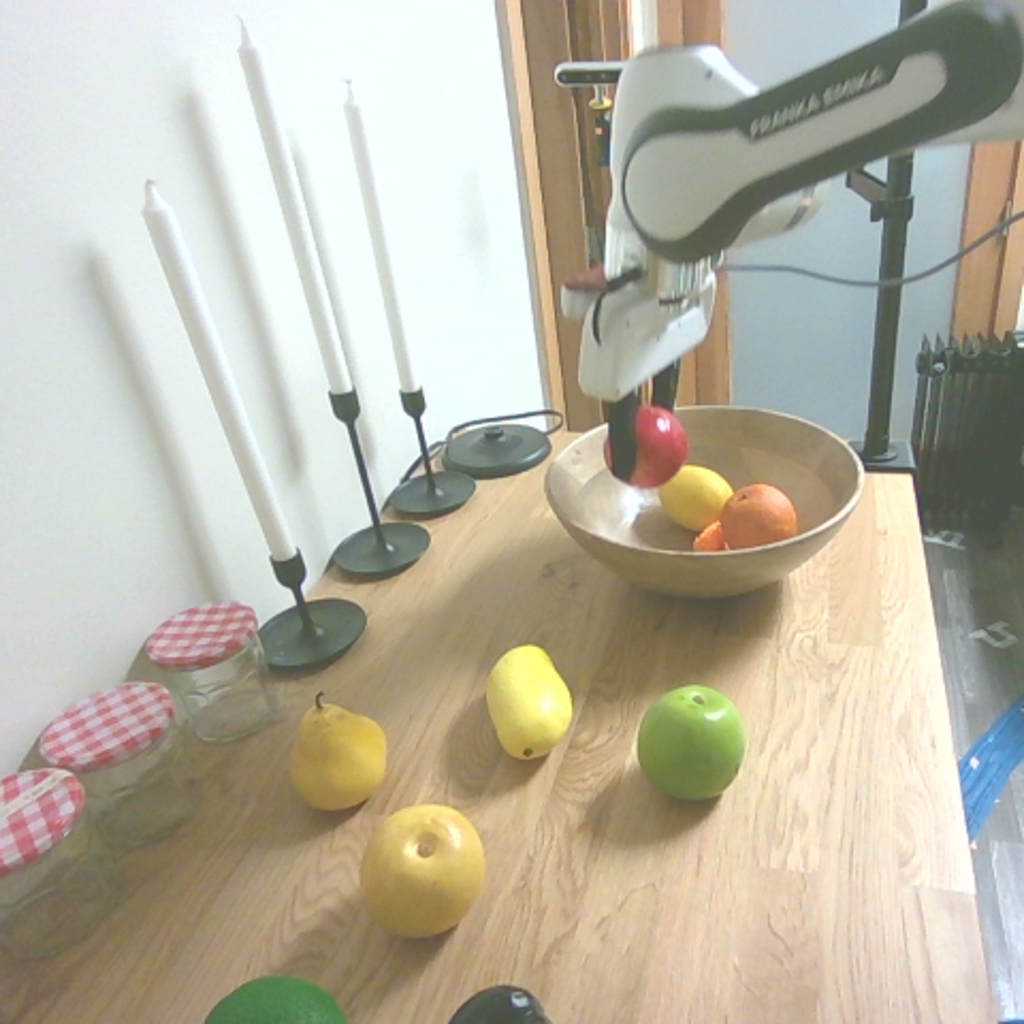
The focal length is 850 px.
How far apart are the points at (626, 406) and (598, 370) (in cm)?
7.1
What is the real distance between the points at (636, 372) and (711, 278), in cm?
13.3
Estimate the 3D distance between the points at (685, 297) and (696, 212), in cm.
18.6
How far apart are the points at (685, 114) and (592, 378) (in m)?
0.217
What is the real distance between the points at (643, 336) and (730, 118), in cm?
22.0
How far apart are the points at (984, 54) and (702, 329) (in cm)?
39.6
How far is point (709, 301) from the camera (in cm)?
80.1
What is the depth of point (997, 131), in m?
0.475
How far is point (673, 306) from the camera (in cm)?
71.1
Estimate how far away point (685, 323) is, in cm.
77.0
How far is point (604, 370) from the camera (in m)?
0.671
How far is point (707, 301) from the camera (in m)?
0.799
